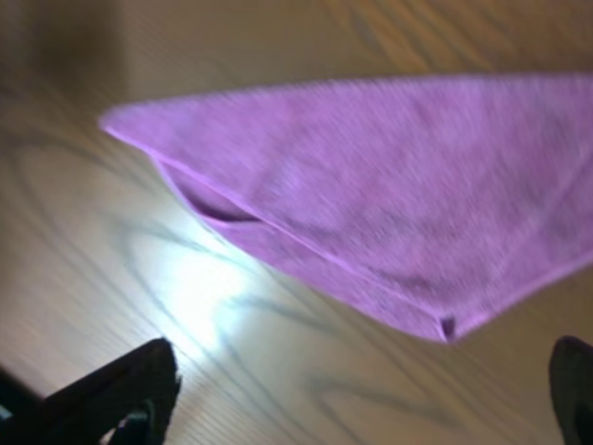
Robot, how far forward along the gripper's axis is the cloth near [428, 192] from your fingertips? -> Approximately 191 millimeters
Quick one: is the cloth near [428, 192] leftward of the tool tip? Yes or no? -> No
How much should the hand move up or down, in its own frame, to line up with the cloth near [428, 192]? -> 27 millimeters down
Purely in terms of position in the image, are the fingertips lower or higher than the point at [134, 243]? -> Lower
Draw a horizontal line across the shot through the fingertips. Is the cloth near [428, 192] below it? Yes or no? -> No
